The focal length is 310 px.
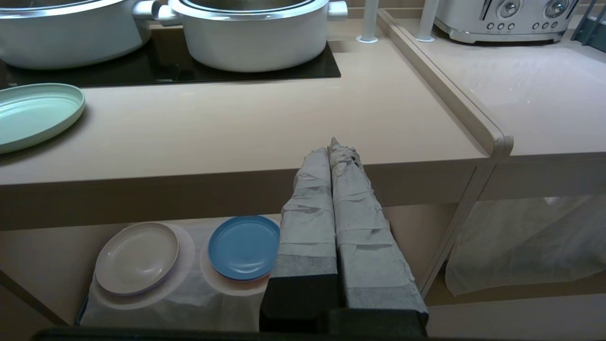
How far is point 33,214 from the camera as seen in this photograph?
408mm

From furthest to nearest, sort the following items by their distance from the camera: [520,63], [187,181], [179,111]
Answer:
[520,63] → [179,111] → [187,181]

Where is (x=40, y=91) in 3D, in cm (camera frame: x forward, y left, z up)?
(53.4, 46.7, 14.4)

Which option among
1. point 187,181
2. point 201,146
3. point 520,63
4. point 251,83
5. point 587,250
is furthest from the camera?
point 587,250

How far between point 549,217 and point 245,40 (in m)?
0.770

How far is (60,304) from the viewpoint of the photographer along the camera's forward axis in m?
0.669

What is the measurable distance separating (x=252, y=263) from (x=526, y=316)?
76.2 cm

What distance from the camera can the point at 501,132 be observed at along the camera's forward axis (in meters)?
0.414

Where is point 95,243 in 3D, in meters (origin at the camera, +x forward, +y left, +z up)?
(0.778, 0.539, -0.184)

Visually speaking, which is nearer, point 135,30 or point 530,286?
point 135,30

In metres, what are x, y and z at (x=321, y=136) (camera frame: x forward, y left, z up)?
(0.448, -0.026, 0.053)

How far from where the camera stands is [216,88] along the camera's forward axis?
56.6 cm

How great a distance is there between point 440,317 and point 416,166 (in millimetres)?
579

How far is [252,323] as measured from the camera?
2.303 ft

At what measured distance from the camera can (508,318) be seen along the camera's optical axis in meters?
0.823

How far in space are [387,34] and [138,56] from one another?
0.611 meters

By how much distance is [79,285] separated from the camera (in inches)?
28.22

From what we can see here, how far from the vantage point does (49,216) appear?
0.414m

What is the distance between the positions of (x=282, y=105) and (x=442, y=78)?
28.5 centimetres

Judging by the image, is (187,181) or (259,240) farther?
(259,240)

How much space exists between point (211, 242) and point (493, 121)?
65.8 centimetres

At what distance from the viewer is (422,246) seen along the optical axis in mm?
637

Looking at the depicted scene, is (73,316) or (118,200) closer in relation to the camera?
(118,200)
